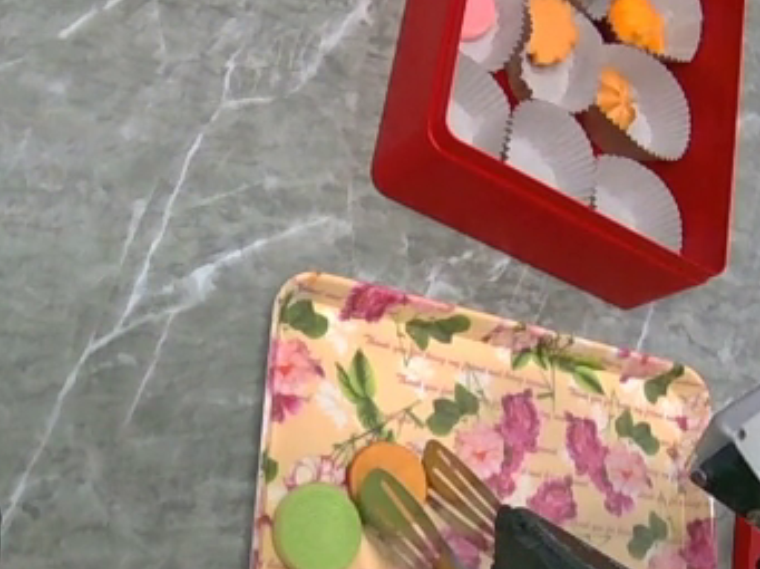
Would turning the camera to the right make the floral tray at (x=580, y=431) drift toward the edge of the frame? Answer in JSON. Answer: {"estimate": "no"}
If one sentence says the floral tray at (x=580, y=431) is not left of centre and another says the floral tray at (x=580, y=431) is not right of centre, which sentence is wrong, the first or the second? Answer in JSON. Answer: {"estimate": "the second"}
